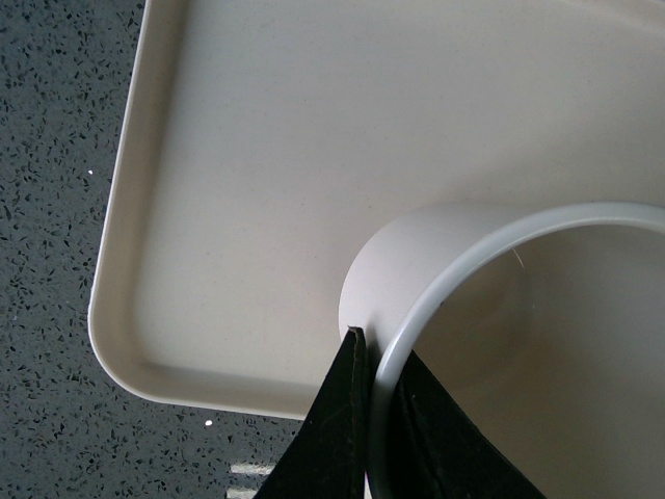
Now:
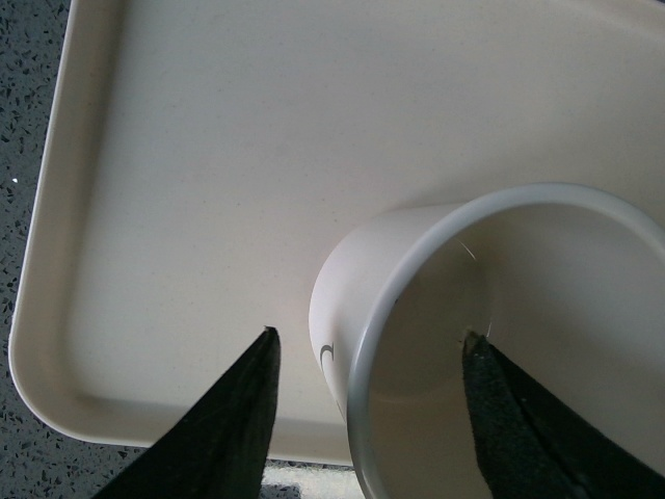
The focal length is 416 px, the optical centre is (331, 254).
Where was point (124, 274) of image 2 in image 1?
[183, 255]
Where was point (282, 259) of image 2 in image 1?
[322, 242]
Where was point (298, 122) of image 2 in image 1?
[337, 119]
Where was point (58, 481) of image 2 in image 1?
[125, 440]
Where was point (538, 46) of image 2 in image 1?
[555, 47]
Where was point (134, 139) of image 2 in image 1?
[192, 135]
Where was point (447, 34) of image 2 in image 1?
[471, 38]
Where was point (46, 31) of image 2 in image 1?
[118, 42]
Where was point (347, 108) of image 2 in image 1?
[380, 106]
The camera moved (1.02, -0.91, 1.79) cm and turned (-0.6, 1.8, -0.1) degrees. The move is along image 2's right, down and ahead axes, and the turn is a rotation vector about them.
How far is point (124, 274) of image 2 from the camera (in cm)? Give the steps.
Same point in image 1: (183, 255)
Lens distortion: small
Without the rotation = (183, 255) rotated by (0.6, -1.8, 0.1) degrees = (168, 250)
Parallax in x = 168 - 124 = 44 px
Pixels from centre = 168 - 331 = -163 px
Depth = (focal length × move right - pixels from centre × move ahead) / parallax = (416 × 1.02 - (-163) × 1.79) / 44 = (424.32 - (-291.77)) / 44 = 716.09 / 44 = 16.3 cm
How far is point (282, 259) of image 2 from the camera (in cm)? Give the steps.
Same point in image 1: (322, 242)
Lens distortion: small
Without the rotation = (322, 242) rotated by (0.6, -1.8, 0.1) degrees = (309, 238)
Parallax in x = 309 - 282 = 27 px
Pixels from centre = 309 - 331 = -22 px
Depth = (focal length × move right - pixels from centre × move ahead) / parallax = (416 × 1.02 - (-22) × 1.79) / 27 = (424.32 - (-39.38)) / 27 = 463.7 / 27 = 17.2 cm
